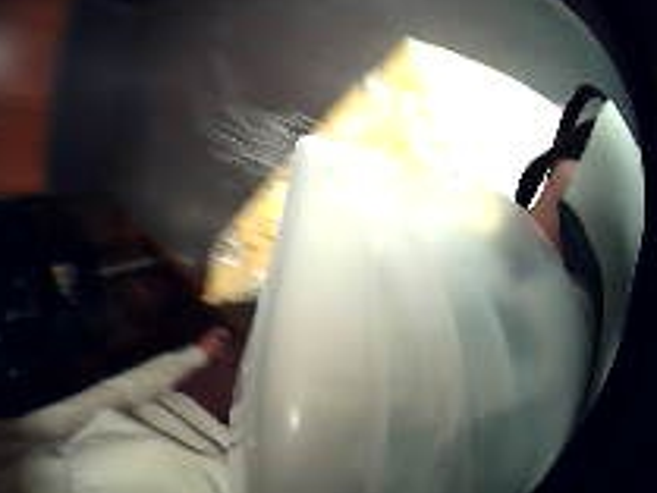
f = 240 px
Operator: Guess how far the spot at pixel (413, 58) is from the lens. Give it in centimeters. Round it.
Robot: Its depth is about 21 centimeters.
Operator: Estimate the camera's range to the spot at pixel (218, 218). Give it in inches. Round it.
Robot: It's 15 inches away.
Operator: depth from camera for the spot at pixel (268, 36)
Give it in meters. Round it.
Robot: The spot at pixel (268, 36) sits about 0.28 meters away.
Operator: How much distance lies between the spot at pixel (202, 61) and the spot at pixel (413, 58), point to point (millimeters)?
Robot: Just about 366 millimeters.
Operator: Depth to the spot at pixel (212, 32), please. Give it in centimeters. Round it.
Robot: Maybe 30 centimeters.
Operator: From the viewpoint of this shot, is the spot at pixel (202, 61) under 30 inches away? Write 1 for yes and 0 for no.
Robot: 1
